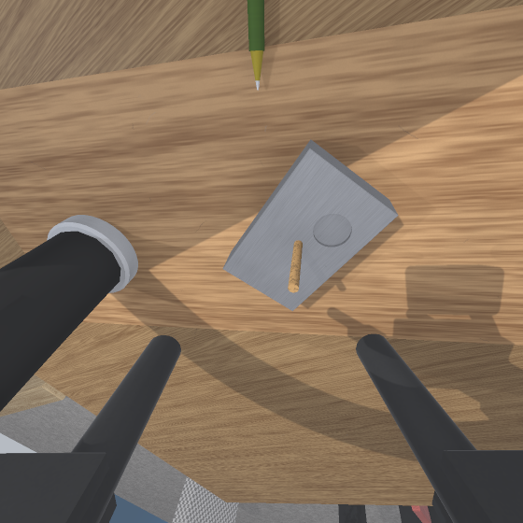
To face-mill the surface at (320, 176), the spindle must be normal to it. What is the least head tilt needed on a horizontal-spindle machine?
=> 90 deg.
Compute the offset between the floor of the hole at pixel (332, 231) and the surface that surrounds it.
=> 0.3 cm.
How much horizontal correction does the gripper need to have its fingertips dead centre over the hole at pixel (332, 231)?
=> 3.3 cm.
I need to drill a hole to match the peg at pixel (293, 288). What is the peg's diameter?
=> 0.7 cm.
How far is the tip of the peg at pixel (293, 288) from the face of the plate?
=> 5.6 cm.
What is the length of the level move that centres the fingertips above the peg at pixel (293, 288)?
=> 2.6 cm.
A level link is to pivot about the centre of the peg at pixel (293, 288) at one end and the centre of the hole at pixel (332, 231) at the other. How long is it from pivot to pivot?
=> 2.8 cm.
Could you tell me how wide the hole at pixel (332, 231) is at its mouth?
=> 2.9 cm.
